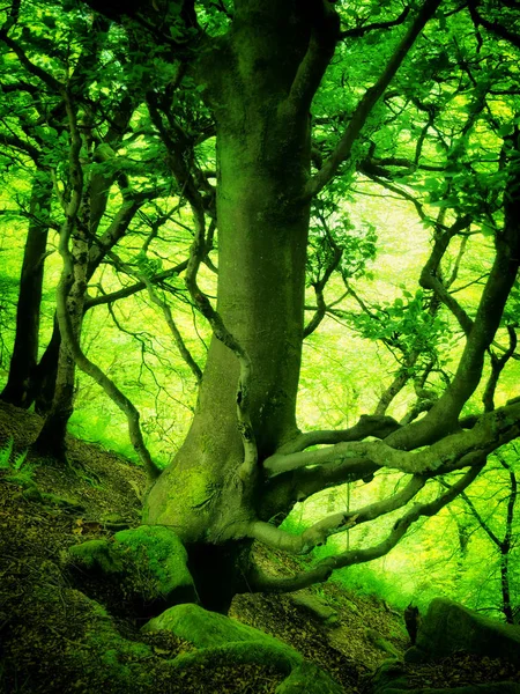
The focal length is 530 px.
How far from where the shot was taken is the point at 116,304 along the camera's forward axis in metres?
12.6

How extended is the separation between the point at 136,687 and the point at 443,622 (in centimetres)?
435

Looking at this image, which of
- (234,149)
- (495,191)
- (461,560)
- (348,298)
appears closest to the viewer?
(495,191)

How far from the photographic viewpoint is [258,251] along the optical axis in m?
3.79

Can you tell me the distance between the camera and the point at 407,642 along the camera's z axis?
741cm

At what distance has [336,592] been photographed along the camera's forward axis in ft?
26.5

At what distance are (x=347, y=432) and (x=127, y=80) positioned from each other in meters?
2.64

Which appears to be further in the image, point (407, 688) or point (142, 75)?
point (407, 688)

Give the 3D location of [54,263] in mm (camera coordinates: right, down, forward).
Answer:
(-5326, -2176, 13695)

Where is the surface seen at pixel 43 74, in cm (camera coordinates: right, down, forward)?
(-170, -213, 413)

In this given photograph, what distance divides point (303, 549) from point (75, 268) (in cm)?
397

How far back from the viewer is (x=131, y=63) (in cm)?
311

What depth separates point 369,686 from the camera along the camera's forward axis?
14.4 ft

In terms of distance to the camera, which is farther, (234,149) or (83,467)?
(83,467)

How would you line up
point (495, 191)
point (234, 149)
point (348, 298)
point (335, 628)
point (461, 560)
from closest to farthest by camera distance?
point (495, 191) → point (234, 149) → point (335, 628) → point (461, 560) → point (348, 298)

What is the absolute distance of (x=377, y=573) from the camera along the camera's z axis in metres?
9.91

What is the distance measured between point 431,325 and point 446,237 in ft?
2.02

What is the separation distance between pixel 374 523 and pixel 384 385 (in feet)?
17.5

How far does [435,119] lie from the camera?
4637 mm

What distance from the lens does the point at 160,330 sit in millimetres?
11711

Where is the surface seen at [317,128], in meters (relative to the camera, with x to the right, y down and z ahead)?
(0.67, -2.57, 6.21)

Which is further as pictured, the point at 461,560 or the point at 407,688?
the point at 461,560

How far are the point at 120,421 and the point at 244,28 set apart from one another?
10998 millimetres
